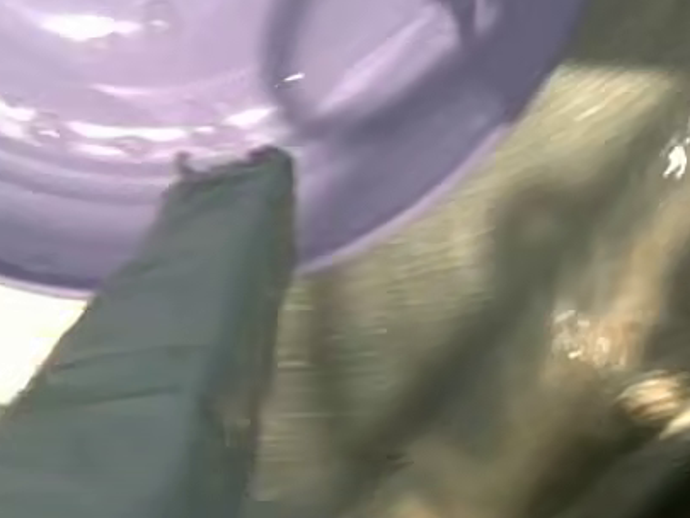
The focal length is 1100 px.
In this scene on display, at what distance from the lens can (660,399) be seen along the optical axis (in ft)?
0.959

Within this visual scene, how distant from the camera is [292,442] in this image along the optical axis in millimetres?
324

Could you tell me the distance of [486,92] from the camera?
9.75 inches

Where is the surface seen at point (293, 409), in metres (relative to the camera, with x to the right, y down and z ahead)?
(-0.014, 0.043, 0.321)

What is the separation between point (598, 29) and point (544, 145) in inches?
1.30

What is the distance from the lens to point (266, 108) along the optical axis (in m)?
0.263

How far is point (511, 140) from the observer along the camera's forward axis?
27.2cm

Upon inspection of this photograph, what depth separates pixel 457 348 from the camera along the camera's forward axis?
0.308 meters

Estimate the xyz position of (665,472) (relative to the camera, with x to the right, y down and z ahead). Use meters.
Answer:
(0.085, 0.057, 0.282)

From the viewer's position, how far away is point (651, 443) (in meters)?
0.291

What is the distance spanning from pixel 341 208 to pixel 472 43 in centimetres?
4.8

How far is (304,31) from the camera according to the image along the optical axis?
0.255m

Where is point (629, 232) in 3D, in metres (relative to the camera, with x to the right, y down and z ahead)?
(0.075, -0.007, 0.281)

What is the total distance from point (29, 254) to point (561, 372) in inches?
5.62

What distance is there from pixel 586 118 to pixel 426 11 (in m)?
0.049

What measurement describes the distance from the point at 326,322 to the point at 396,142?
7.1 cm

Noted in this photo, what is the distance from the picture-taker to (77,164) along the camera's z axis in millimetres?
270

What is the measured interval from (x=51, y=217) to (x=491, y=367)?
4.85 inches
